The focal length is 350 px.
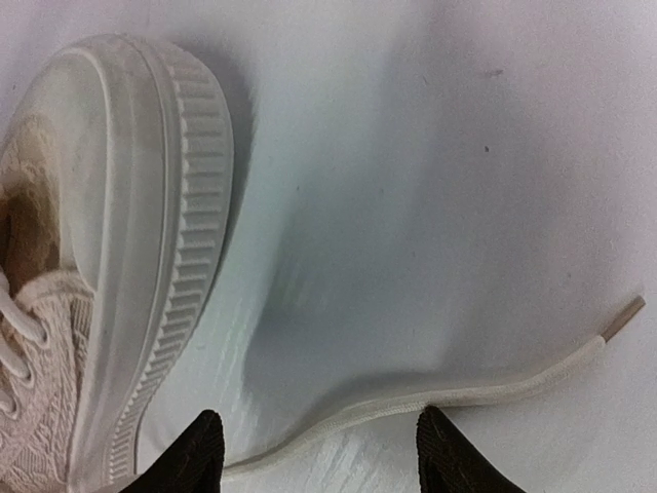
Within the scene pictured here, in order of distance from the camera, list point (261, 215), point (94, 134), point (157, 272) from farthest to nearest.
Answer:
point (261, 215) > point (157, 272) > point (94, 134)

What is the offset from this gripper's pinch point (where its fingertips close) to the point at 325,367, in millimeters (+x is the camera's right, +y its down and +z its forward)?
(-1, -15, 9)

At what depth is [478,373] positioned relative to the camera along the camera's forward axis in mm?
90

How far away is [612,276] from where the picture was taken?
78 millimetres

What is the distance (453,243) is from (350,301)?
33 millimetres

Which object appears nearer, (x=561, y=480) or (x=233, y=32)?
(x=561, y=480)

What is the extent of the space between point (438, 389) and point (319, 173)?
0.07m

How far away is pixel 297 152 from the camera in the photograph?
0.10 m

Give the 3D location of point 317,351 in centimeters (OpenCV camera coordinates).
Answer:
(-0.1, 3.1, 10.4)

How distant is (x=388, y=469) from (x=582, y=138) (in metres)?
0.12

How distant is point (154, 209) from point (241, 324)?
4.9 cm

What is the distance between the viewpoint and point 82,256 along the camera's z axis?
72 millimetres

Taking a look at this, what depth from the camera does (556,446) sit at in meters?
0.08

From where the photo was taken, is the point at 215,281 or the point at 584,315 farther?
the point at 215,281

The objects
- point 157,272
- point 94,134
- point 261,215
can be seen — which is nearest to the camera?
point 94,134

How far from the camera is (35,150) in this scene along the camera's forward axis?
7.8 centimetres

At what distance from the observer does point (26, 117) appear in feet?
0.25

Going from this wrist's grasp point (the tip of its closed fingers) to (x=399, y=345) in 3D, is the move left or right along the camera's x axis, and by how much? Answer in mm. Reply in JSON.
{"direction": "right", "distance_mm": 20}

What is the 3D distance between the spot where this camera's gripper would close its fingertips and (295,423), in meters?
0.02

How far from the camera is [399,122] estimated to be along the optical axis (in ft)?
0.31

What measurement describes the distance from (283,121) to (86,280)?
7.3 cm

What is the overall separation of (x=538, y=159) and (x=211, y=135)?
9.2 centimetres

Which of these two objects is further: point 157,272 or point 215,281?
point 215,281

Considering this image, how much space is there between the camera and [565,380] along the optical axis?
0.08 metres

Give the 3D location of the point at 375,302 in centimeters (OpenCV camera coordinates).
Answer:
(1.5, 1.6, 9.9)

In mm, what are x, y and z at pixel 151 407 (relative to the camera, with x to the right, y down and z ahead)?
(-70, 66, 125)

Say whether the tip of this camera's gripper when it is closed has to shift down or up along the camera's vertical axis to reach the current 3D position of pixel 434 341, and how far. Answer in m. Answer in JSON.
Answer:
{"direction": "up", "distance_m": 0.025}
